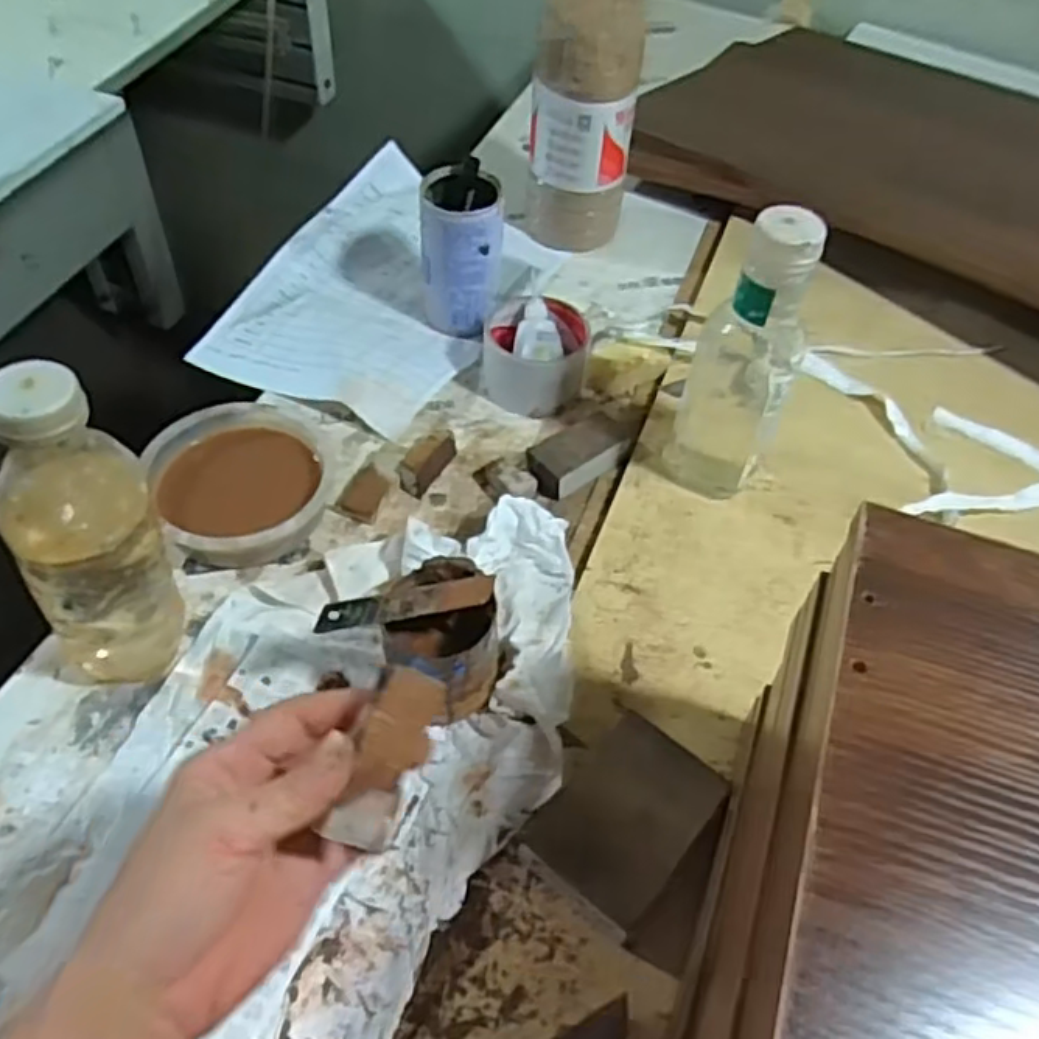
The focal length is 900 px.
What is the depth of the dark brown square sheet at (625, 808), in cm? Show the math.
Edges: (677, 743), (570, 886)
True size ≈ 9.5 cm
Apparent size = √((677 - 570)² + (886 - 743)²) = 179 px
Depth = focal length × true size / apparent size = 900 × 9.5 / 179 = 47.8 cm
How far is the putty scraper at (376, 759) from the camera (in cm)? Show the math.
Edges: (418, 670), (348, 847)
True size ≈ 7.5 cm
Apparent size = √((418 - 348)² + (847 - 670)²) = 190 px
Depth = focal length × true size / apparent size = 900 × 7.5 / 190 = 35.5 cm
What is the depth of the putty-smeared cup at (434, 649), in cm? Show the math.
Edges: (445, 557), (445, 722)
True size ≈ 9.6 cm
Apparent size = 722 - 557 = 165 px
Depth = focal length × true size / apparent size = 900 × 9.6 / 165 = 52.4 cm
